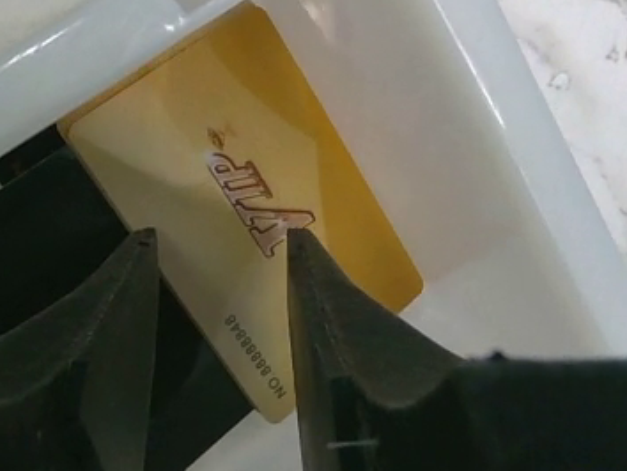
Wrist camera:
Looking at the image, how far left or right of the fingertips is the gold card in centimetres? left: 0.4
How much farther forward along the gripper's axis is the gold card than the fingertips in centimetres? 2.6
